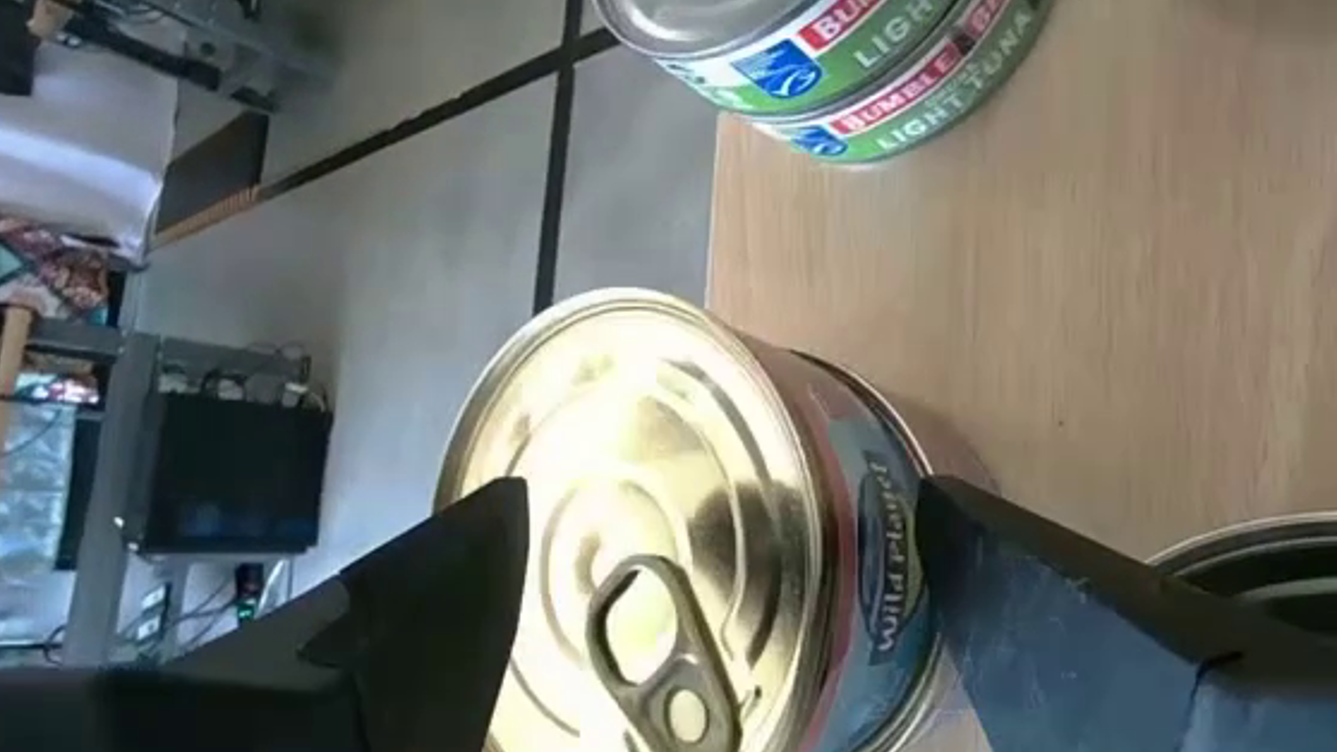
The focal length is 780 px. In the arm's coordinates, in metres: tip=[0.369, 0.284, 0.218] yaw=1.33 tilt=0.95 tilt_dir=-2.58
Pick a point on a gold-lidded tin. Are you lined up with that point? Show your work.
Gold-lidded tin: at (681, 590)
Spot straight below the gripper: (733, 516)
Gap right in the picture: about -0.004 m
Gap up in the picture: about -0.009 m
Picture right, in the arm's axes = (cos(yaw), sin(yaw)) = (cos(1.33), sin(1.33)) = (0.238, 0.971)
Picture up, in the arm's axes = (-sin(yaw), cos(yaw)) = (-0.971, 0.238)
Move = gap right * picture right + gap up * picture up = -0.004 * (0.238, 0.971) + (-0.009) * (-0.971, 0.238) = (0.008, -0.006) m
Target = tip + move = (0.369, 0.284) + (0.008, -0.006) = (0.377, 0.278) m
Length of the move = sqrt(0.008^2 + (-0.006)^2) = 0.010 m
Lined up (within 0.02 m)? 0.010 < 0.02, so yes
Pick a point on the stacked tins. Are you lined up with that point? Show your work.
Stacked tins: at (849, 29)
Spot straight below the gripper: (733, 516)
Gap right in the picture: about 0.010 m
Gap up in the picture: about 0.091 m
Picture right, in the arm's axes = (cos(yaw), sin(yaw)) = (cos(1.33), sin(1.33)) = (0.238, 0.971)
Picture up, in the arm's axes = (-sin(yaw), cos(yaw)) = (-0.971, 0.238)
Move = gap right * picture right + gap up * picture up = 0.010 * (0.238, 0.971) + 0.091 * (-0.971, 0.238) = (-0.086, 0.031) m
Target = tip + move = (0.369, 0.284) + (-0.086, 0.031) = (0.283, 0.315) m
Length of the move = sqrt((-0.086)^2 + 0.031^2) = 0.091 m
Lined up (within 0.02 m)? 0.091 >= 0.02, so no
